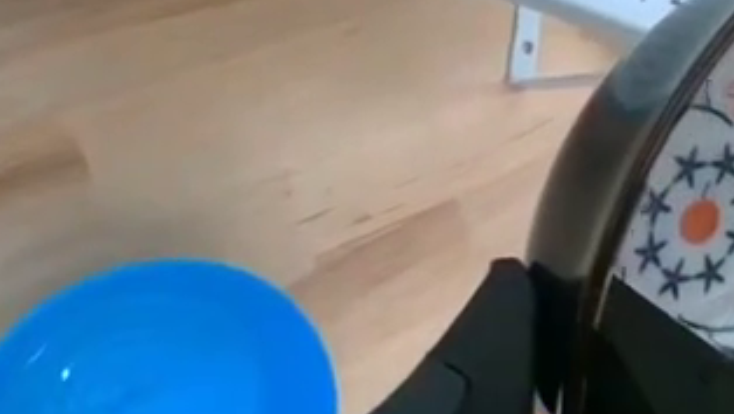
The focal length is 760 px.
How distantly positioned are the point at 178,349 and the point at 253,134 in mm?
86

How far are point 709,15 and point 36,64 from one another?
242 millimetres

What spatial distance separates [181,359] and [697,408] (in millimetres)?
258

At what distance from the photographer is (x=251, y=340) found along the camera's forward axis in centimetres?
30.3

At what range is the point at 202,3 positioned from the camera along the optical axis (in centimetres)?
29.7

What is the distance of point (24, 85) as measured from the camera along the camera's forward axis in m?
0.273

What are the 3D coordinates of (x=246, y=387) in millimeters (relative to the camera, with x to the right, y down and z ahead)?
(-45, 70, 310)

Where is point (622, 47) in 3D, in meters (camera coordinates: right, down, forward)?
(0.142, -0.088, 0.402)

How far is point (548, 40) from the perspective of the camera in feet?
1.237

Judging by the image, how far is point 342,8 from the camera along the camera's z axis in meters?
0.324

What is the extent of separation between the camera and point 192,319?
29.8 cm

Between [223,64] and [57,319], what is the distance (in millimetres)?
111

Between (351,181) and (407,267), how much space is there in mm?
49

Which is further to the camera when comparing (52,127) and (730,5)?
(52,127)

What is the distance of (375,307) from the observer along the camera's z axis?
1.120ft

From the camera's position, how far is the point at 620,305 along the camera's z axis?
0.086 metres

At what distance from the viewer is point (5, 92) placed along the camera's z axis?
0.271 meters

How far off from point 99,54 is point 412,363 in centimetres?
18.4

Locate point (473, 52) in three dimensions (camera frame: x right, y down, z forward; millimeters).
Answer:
(51, -74, 356)

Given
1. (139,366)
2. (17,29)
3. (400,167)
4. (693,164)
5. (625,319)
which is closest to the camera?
(625,319)

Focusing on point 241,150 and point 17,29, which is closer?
point 17,29

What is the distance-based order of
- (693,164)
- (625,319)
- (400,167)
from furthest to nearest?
1. (400,167)
2. (693,164)
3. (625,319)

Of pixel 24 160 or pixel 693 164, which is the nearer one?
pixel 693 164
